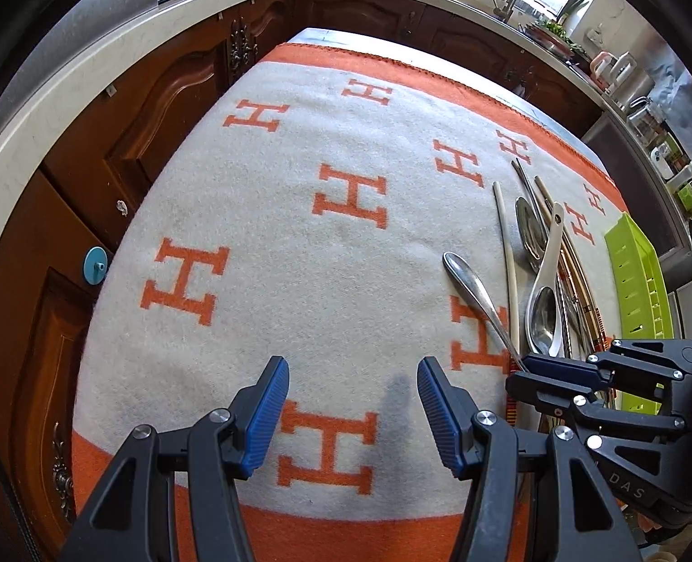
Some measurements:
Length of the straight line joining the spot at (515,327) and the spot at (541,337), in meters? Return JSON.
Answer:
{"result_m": 0.021}
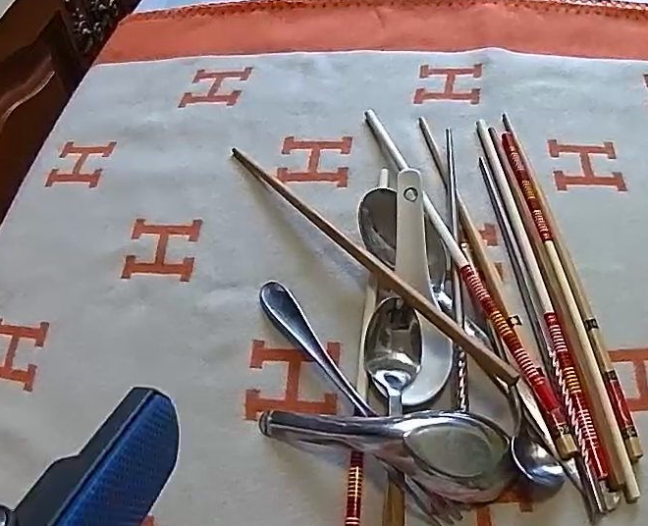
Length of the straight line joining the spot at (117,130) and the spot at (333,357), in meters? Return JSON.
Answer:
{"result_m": 0.251}
